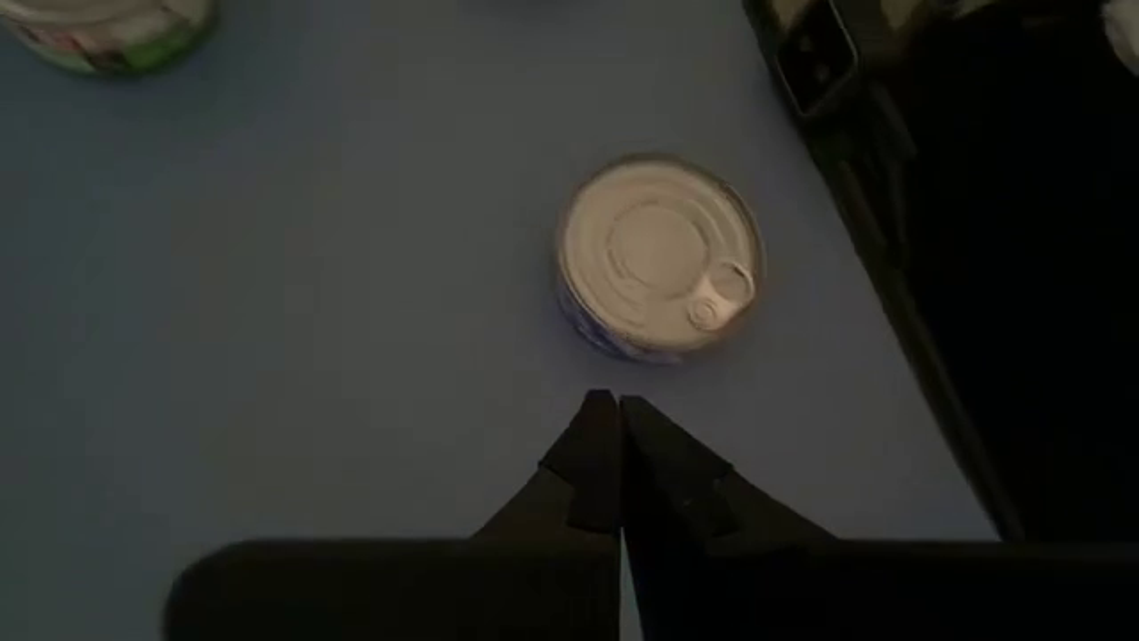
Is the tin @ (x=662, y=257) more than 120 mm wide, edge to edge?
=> no
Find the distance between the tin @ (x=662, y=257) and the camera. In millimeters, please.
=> 233 mm
